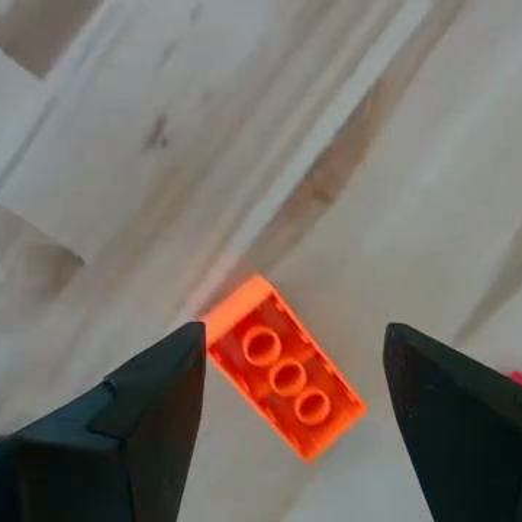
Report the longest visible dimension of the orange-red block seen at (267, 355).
2.6 inches

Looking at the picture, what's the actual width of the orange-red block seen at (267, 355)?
1.2 inches

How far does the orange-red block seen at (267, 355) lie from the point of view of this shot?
6.5 inches

